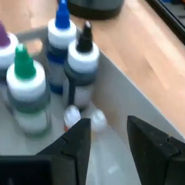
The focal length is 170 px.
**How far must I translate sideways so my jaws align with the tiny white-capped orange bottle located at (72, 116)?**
1.3 inches to the left.

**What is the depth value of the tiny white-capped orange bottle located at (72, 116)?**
6.7 inches.

